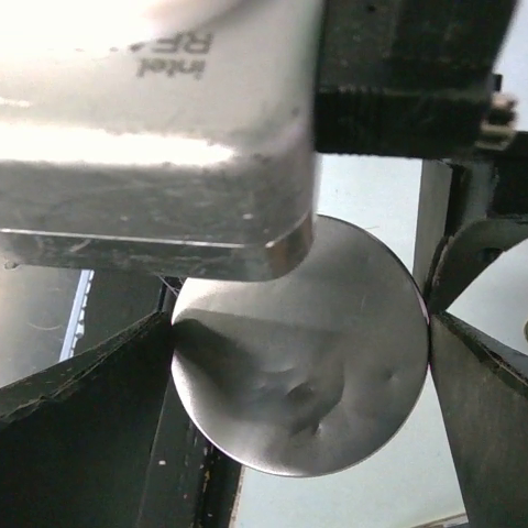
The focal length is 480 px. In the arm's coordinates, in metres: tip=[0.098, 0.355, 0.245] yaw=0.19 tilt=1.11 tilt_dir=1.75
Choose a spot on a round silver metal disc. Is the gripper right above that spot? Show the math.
Round silver metal disc: at (300, 360)
Where the gripper would land: (297, 321)
Error right in the picture ≈ 0.001 m
Error up in the picture ≈ -0.011 m
Picture right, in the arm's axes = (cos(yaw), sin(yaw)) = (cos(0.19), sin(0.19)) = (0.982, 0.189)
Picture up, in the arm's axes = (-sin(yaw), cos(yaw)) = (-0.189, 0.982)
Move = error right × picture right + error up × picture up = 0.001 × (0.982, 0.189) + (-0.011) × (-0.189, 0.982) = (0.003, -0.011) m
Target = tip + move = (0.098, 0.355) + (0.003, -0.011) = (0.101, 0.344) m
Distance to move = √(0.003² + (-0.011)²) = 0.011 m
Lined up (within 0.02 m)? 0.011 < 0.02, so yes
